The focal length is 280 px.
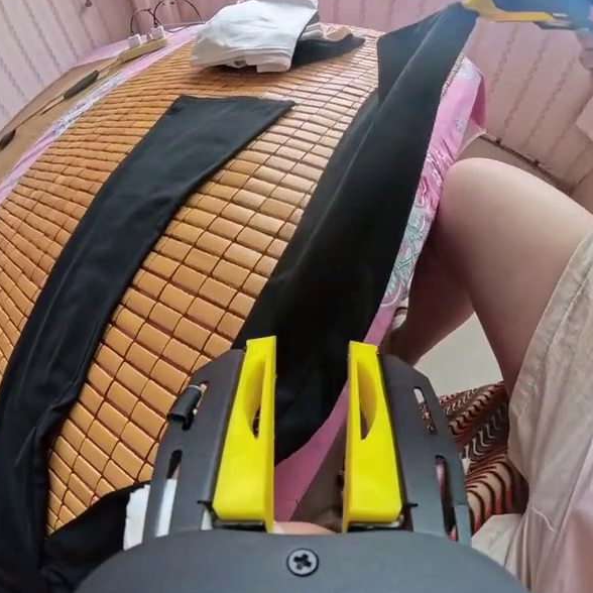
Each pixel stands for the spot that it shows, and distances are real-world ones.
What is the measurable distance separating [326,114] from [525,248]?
0.387m

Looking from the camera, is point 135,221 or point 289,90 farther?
point 289,90

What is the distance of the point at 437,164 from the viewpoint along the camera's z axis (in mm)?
408

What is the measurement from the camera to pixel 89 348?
0.297 meters

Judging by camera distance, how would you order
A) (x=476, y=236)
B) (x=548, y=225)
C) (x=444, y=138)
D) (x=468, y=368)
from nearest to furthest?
(x=548, y=225) < (x=476, y=236) < (x=444, y=138) < (x=468, y=368)

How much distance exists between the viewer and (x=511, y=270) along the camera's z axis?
251mm

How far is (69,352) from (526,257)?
0.549 meters

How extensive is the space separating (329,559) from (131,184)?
529 millimetres

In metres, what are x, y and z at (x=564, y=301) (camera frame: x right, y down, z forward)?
(0.238, -0.006, 0.183)

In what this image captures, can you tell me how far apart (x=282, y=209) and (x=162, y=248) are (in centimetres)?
16.2

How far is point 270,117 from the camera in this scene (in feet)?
1.469

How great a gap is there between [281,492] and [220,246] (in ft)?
0.939

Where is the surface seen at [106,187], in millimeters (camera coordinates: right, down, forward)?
(-335, -203, 426)

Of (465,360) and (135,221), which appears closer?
(135,221)

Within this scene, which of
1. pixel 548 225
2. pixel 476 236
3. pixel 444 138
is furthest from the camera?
pixel 444 138

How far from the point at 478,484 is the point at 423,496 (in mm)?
278

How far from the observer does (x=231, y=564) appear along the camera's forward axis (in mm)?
37

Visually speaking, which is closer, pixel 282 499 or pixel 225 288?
pixel 282 499

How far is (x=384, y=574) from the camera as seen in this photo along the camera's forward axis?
0.113 feet

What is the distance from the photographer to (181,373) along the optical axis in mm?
279

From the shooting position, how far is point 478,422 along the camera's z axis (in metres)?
0.332

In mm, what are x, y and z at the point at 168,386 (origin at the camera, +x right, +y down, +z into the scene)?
(-137, 92, 273)

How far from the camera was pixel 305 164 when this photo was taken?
39.2cm
